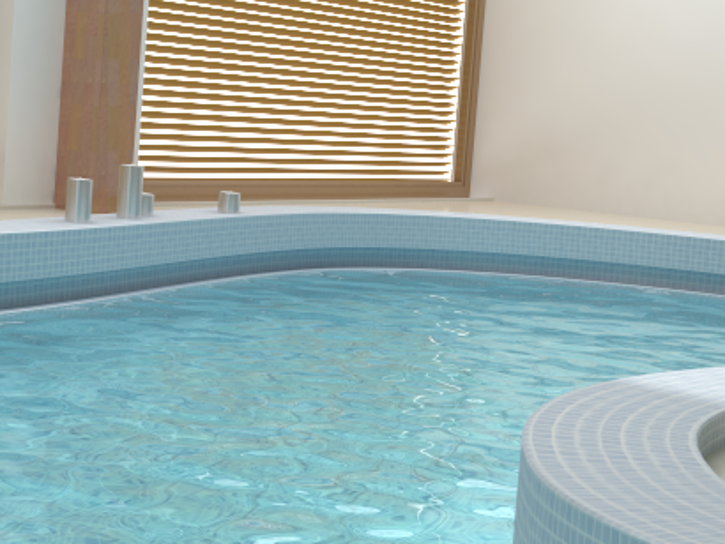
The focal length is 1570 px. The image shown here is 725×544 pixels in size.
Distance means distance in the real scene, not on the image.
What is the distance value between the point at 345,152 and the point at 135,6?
11.3 feet

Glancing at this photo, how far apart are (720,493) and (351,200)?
8368 millimetres

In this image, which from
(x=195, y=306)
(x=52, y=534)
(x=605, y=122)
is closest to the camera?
(x=52, y=534)

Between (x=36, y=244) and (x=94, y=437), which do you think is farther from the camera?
(x=36, y=244)

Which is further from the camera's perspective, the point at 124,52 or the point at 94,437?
the point at 124,52

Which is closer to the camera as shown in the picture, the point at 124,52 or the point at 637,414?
the point at 637,414

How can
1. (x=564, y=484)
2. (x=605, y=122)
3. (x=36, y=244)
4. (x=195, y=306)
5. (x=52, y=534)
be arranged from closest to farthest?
(x=564, y=484) → (x=52, y=534) → (x=36, y=244) → (x=195, y=306) → (x=605, y=122)

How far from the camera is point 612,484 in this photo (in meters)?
2.76

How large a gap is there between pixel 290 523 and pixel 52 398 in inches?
56.8

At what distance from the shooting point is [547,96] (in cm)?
1246

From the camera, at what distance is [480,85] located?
1280 centimetres

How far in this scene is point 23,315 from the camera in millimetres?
6412

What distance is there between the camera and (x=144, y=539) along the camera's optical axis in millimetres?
3387

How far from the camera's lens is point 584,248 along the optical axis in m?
9.43

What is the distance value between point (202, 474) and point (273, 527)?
486mm

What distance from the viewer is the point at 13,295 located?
6592mm

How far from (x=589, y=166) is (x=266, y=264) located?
14.4 ft

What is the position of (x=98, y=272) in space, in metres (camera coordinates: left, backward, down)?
(1.20, -7.14, 0.00)

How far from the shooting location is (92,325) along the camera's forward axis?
6276 mm

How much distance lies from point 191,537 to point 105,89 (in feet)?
17.6

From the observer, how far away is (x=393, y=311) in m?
7.41

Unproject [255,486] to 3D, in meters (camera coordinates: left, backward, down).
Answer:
(0.27, -3.91, 0.53)

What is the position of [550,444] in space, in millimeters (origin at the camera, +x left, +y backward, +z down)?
(-366, -3058, 335)
